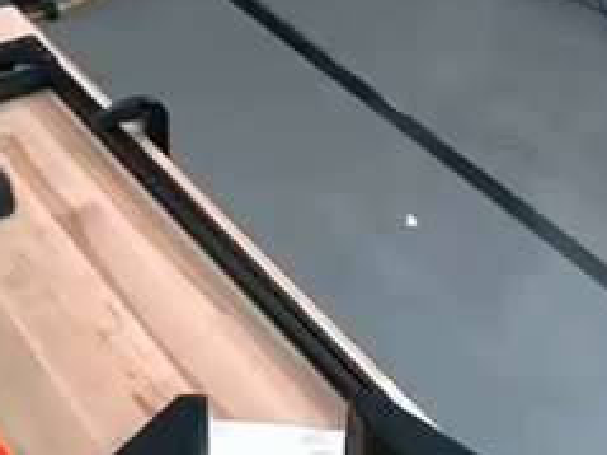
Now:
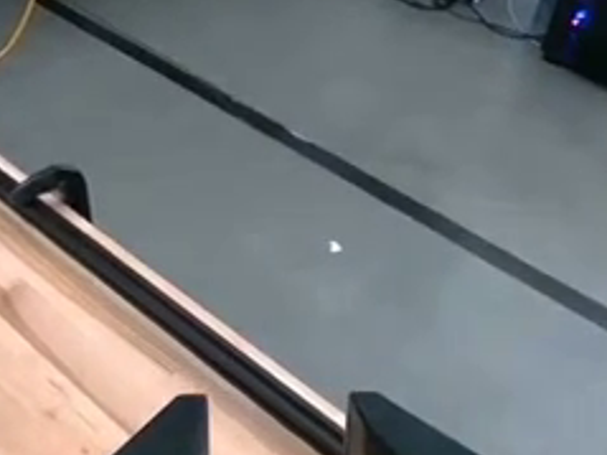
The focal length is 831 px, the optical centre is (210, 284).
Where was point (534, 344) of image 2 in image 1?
[602, 349]
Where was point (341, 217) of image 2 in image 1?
[423, 193]
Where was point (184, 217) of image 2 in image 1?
[264, 171]
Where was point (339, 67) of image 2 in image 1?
[445, 40]
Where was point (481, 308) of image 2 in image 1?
[552, 305]
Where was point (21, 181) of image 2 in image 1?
[106, 107]
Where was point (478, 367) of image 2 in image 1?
[539, 363]
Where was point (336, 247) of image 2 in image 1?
[412, 221]
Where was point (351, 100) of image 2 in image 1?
[453, 75]
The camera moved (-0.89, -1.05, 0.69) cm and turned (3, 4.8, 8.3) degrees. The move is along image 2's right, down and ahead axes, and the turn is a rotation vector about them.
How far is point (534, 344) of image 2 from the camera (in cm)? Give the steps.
Match in image 1: (602, 349)
Lens distortion: small
With the camera's turn undone = (602, 349) rotated by (-3, -4.8, -8.3) degrees = (529, 339)
Parallax in x = 529 - 534 = -5 px, too small to triangulate
Depth ~ 205.8 cm
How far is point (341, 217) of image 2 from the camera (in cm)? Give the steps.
Match in image 1: (423, 193)
Lens distortion: small
With the camera's turn undone = (423, 193) rotated by (-3, -4.8, -8.3) degrees = (338, 214)
Parallax in x = 338 - 341 = -3 px, too small to triangulate
Depth ~ 240.8 cm
